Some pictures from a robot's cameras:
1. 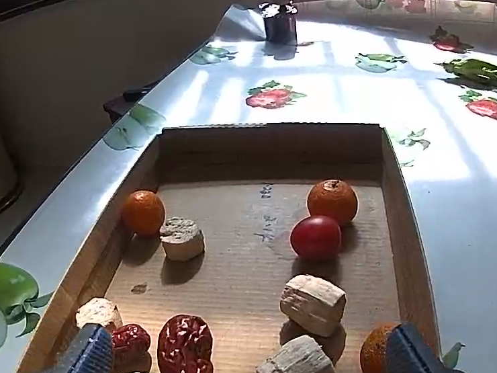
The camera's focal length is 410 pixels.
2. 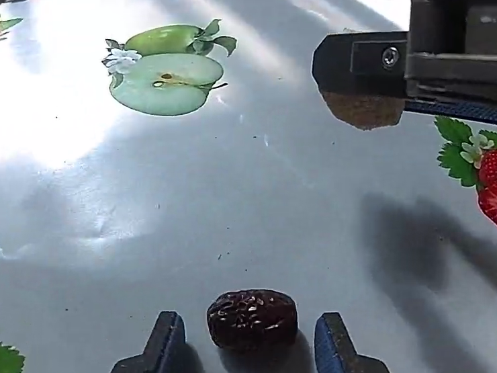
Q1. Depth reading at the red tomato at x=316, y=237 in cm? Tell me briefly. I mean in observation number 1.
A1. Somewhere near 25.2 cm.

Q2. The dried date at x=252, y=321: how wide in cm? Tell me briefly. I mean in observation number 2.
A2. Around 1.8 cm across.

